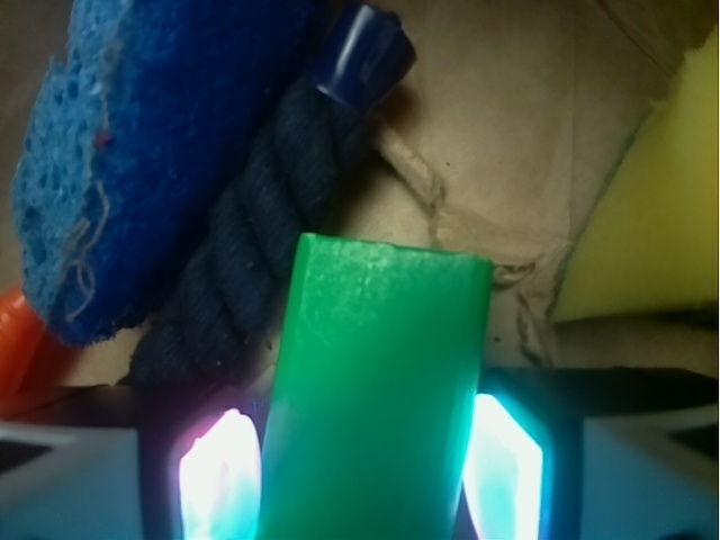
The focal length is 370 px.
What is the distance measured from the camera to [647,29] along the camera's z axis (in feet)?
0.191

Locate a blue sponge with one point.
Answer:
[136,147]

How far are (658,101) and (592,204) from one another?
0.023 metres

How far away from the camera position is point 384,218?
0.204 ft

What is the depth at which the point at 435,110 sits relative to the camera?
63 mm

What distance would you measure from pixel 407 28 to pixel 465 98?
0.057 ft

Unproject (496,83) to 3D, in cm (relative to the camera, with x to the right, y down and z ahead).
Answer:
(2.6, -3.3, 6.1)

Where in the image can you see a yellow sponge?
[658, 215]

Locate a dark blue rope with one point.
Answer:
(264, 241)

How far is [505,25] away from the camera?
0.063m

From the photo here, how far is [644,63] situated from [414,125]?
0.138 feet

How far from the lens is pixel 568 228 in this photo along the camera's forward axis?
58 mm

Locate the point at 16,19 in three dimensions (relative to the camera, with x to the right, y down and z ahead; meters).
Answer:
(-0.068, -0.054, 0.066)

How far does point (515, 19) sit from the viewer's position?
6.2 centimetres

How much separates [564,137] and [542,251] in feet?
0.063

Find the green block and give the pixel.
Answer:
(377,384)

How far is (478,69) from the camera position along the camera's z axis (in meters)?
0.062

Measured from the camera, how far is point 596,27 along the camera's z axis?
60 mm
